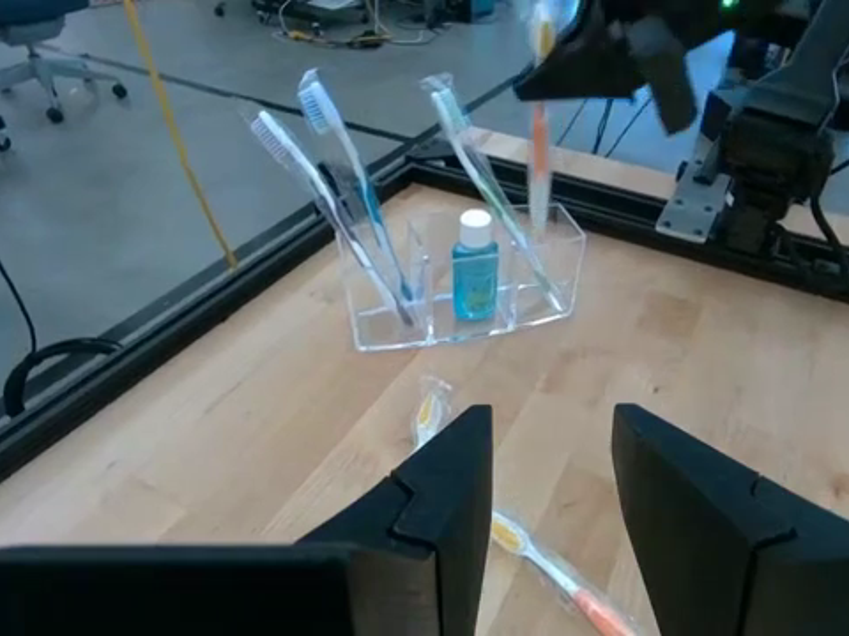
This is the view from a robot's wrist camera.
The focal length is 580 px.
Q1. How far is the white cap from the end effector fingertips? I need it in millimeters.
A1. 323

